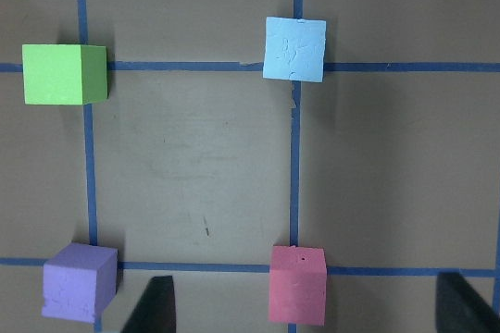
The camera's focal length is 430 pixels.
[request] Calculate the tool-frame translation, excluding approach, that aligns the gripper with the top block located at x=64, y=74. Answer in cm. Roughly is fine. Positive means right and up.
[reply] (-22, 8)
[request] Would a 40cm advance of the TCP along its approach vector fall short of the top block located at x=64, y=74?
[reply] No
